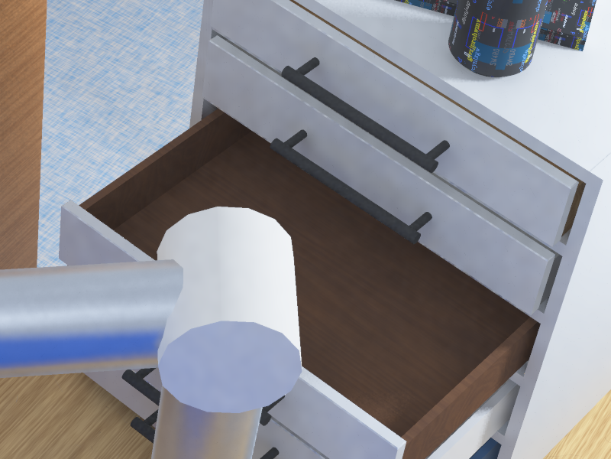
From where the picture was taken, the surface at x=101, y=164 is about 10 feet away.
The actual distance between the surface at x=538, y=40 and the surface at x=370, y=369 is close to 1 foot.
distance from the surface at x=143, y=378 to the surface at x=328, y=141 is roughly 1 foot
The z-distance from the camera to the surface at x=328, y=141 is 6 feet.
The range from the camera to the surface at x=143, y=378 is 6 feet.
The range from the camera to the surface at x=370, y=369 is 6 feet.
